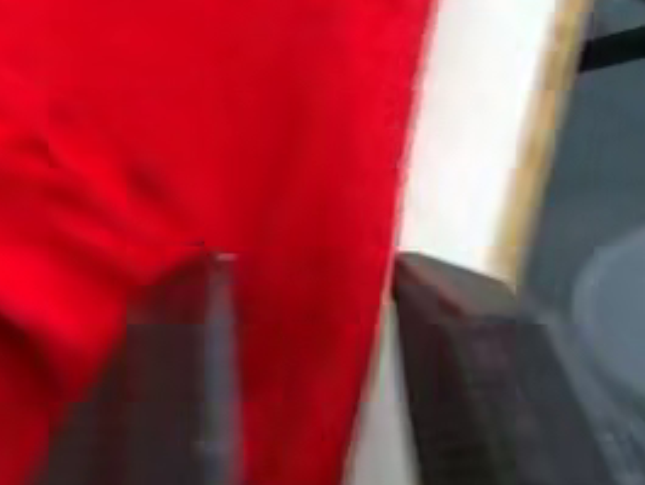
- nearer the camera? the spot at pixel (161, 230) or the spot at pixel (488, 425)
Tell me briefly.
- Going with the spot at pixel (488, 425).
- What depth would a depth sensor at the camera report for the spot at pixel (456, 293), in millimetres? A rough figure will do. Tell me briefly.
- Roughly 84 millimetres.
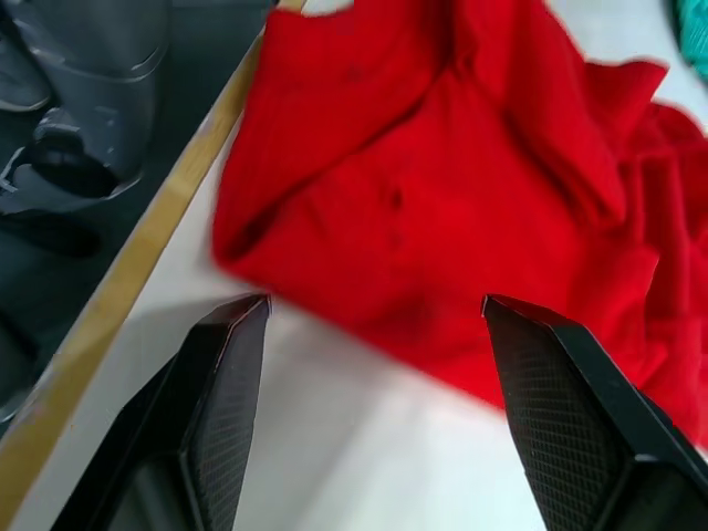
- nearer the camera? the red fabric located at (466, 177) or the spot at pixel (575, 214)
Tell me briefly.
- Going with the red fabric located at (466, 177).
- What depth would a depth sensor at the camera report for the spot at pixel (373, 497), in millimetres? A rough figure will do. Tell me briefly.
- Roughly 111 millimetres.
